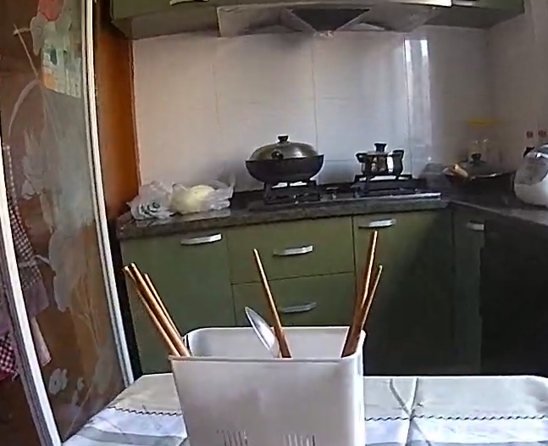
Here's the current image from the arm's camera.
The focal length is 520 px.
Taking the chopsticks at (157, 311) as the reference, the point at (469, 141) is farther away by 2.06 m.
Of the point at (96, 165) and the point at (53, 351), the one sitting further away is the point at (96, 165).
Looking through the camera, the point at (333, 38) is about 2.38 m away.
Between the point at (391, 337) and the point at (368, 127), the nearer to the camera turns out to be the point at (391, 337).
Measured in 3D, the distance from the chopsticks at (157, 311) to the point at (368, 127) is 2.18 m.
